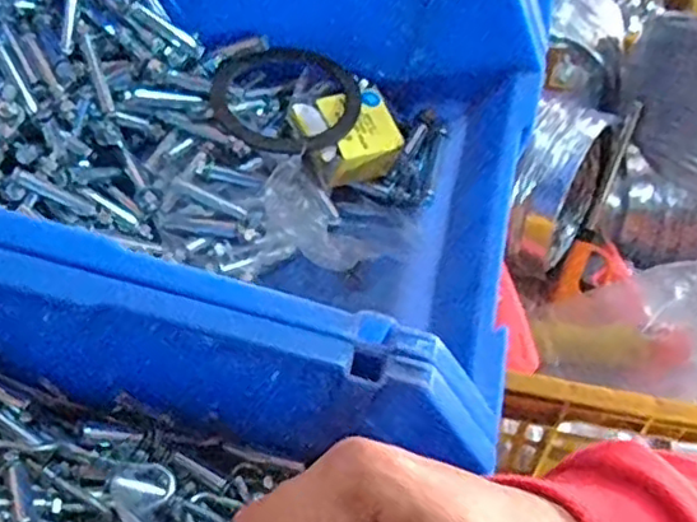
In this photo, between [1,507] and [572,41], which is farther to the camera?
[572,41]

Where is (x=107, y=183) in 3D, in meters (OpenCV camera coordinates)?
(-0.175, -0.056, 0.516)

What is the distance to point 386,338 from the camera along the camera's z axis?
33.1 cm

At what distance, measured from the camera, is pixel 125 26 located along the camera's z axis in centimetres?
52.5

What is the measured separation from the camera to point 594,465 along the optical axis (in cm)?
31.1

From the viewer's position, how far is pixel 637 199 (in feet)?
2.850

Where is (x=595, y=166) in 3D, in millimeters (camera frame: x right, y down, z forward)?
(241, -93, 778)

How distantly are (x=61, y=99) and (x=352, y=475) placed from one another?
0.378 meters

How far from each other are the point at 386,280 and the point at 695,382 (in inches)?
12.23

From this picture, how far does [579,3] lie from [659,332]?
0.345 m

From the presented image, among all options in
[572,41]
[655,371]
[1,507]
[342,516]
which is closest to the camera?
[342,516]

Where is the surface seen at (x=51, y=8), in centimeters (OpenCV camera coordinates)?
(-22.0, -18.7, 52.7)

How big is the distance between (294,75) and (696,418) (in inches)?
14.39

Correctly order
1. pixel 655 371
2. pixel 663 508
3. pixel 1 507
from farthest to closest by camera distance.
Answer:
pixel 655 371 → pixel 1 507 → pixel 663 508

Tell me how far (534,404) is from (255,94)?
30.4 centimetres

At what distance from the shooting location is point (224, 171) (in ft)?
1.698

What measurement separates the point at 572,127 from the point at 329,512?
550 millimetres

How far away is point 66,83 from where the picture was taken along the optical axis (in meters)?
0.503

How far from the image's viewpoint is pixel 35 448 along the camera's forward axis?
1.212ft

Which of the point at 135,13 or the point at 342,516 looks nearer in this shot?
the point at 342,516

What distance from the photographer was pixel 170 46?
526 mm

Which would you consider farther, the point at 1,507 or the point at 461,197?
the point at 461,197

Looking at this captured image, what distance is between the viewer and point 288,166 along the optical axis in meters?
0.519
